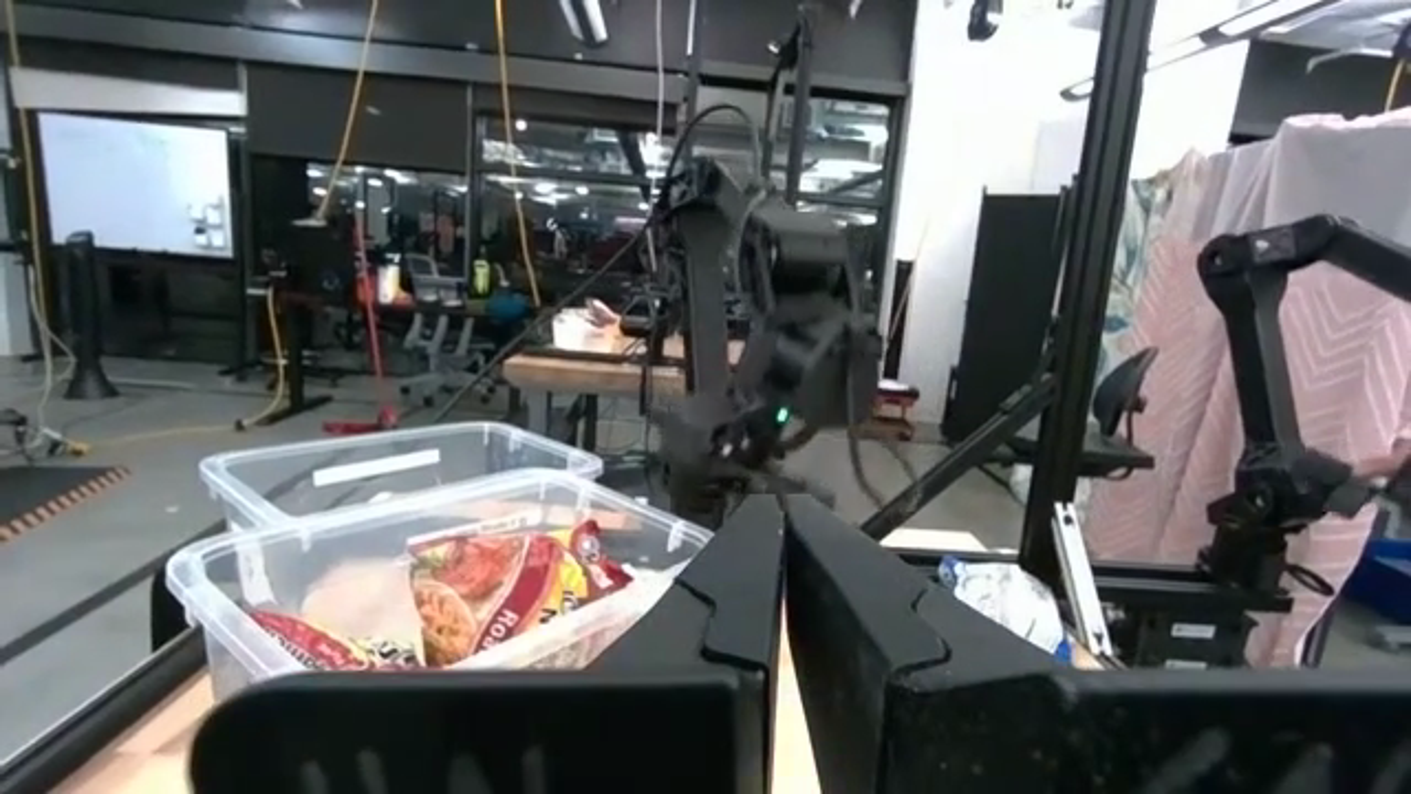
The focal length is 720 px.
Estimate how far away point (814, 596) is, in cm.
8.2
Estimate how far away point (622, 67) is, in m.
4.396
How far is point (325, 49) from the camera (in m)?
4.255
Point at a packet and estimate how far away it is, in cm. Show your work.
Pixel: (497, 583)
Edge pixels: (417, 604), (621, 566)
Size in pixels = √((621 − 417)² + (604 − 566)²) = 208 px
Real size ≈ 10.6 cm
Distance from the camera = focal length × real size / size in pixels = 720 × 10.6 / 208 = 36.7 cm
